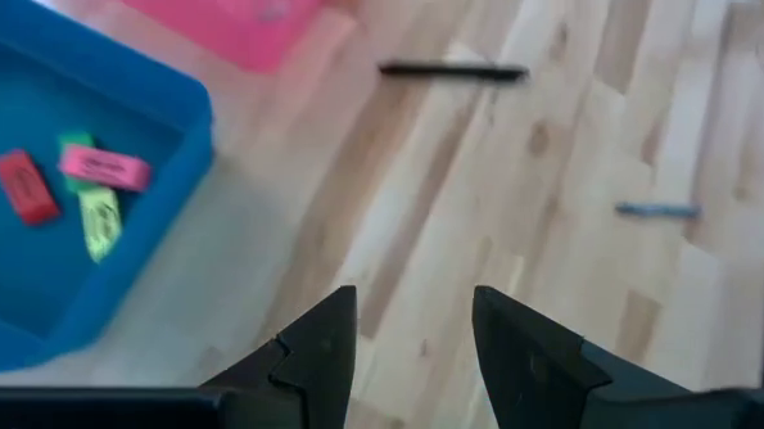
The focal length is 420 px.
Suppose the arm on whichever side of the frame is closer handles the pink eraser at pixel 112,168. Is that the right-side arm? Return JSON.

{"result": "no"}

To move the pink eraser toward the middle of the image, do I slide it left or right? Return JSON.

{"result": "right"}

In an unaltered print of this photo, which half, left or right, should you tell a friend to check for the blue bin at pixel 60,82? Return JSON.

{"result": "left"}

